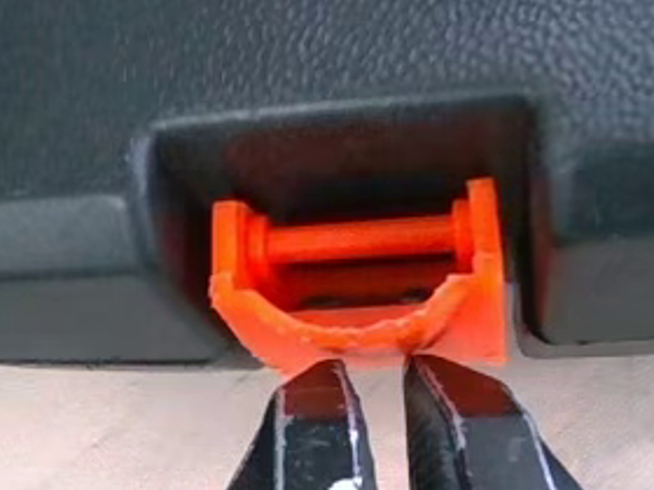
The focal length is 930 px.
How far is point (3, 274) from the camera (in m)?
0.097
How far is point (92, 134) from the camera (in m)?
0.092
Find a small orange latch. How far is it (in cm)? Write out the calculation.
Pixel: (360, 292)
Opposite edges: (210, 284), (502, 271)
Size in pixels = sqrt((502 - 210)^2 + (284 - 271)^2) = 292 px
True size: about 2.9 cm
Distance from the camera = focal length * true size / size in pixels = 930 * 2.9 / 292 = 9.2 cm
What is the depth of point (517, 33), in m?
0.084
